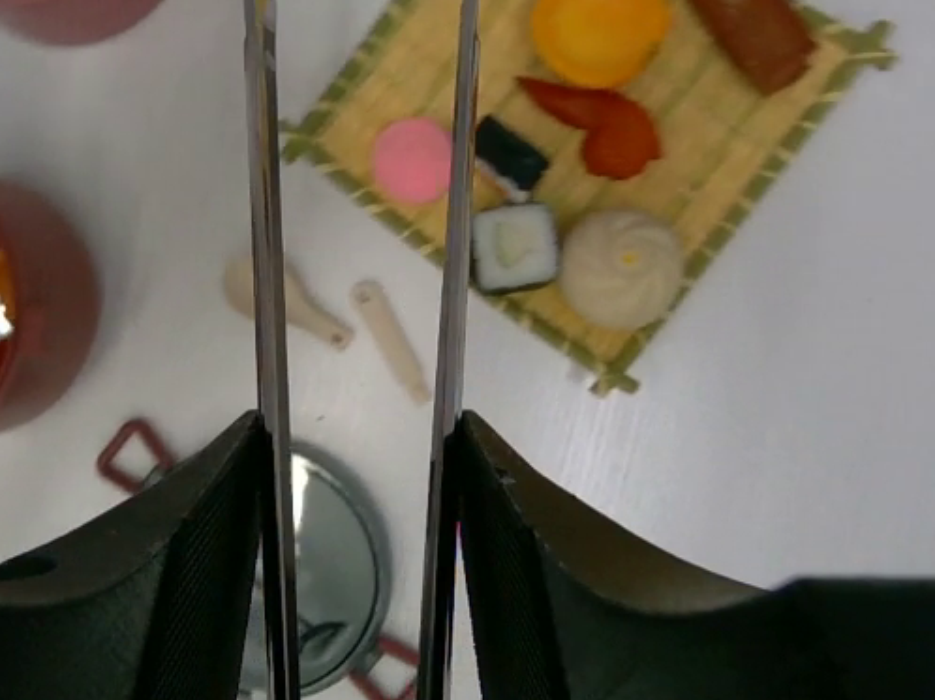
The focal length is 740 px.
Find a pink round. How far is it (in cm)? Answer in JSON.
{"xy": [413, 158], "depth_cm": 37.8}
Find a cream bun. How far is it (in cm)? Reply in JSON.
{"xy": [620, 265], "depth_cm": 34.2}
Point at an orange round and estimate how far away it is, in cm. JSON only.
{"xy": [601, 21], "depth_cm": 35.4}
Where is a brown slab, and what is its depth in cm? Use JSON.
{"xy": [751, 15], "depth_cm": 35.2}
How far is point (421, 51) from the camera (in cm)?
38.4
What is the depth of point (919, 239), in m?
0.370
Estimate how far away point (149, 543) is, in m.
0.079
